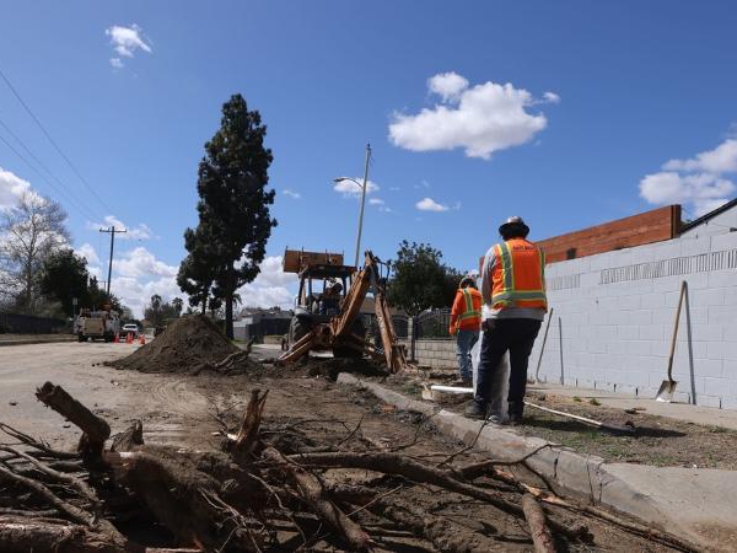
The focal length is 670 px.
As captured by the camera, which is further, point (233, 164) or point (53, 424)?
point (233, 164)

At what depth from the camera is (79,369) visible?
45.4 feet

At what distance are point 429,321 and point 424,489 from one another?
14.2 meters

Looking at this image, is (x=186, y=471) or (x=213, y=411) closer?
(x=186, y=471)

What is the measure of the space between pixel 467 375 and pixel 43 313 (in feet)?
187

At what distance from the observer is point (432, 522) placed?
3340mm

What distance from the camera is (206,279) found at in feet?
124

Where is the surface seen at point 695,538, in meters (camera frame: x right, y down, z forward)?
(1.72, 1.38, 3.62)

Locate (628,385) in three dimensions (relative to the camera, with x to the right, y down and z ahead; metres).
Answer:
(3.76, 1.58, 9.95)

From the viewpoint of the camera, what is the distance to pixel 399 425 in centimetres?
728

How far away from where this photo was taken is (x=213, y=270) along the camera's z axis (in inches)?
1475

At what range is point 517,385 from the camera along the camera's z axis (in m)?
6.26

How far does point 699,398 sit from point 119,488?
747 centimetres

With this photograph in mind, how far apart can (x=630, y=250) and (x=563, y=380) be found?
2.74 m

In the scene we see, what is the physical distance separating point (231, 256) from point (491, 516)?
35049 millimetres

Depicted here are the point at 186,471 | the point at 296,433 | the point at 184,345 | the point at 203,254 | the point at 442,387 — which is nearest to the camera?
the point at 186,471

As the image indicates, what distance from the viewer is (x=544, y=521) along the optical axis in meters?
3.18

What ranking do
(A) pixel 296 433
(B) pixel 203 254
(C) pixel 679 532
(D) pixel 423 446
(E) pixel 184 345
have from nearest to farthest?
(C) pixel 679 532
(A) pixel 296 433
(D) pixel 423 446
(E) pixel 184 345
(B) pixel 203 254

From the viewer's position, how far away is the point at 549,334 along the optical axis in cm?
1234

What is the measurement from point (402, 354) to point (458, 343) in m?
1.90

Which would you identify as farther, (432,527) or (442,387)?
(442,387)

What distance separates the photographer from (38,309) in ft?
188

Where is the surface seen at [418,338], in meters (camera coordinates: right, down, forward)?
(1.34, 1.68, 18.34)
